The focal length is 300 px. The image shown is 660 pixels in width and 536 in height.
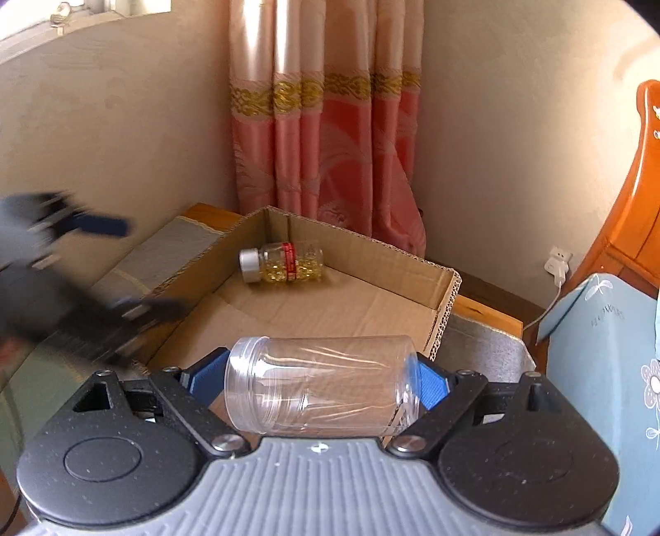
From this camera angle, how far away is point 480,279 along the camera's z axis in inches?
42.64

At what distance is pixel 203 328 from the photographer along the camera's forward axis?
1.029ft

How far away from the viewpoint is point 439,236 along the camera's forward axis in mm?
1054

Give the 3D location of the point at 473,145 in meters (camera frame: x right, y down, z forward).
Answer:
(0.475, -0.423, 0.789)

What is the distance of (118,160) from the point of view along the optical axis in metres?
0.348

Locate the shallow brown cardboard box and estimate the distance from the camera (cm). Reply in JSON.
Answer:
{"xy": [448, 307], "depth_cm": 26.7}

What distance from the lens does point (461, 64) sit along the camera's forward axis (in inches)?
25.35

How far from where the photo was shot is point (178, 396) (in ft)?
0.239

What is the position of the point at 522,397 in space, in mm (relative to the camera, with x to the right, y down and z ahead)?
(57, 32, 68)

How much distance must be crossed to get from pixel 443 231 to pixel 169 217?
0.903m

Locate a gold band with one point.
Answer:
(347,85)

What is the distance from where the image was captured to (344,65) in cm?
47.9

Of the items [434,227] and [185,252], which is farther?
[434,227]

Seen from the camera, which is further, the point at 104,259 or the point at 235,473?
the point at 104,259

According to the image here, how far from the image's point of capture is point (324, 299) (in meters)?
0.352

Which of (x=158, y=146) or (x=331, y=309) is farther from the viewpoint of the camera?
(x=158, y=146)

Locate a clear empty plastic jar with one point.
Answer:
(322,388)

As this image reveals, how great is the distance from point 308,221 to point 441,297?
17.9 cm

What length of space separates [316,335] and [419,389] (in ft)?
0.695

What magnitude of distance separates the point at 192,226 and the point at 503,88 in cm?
88.0
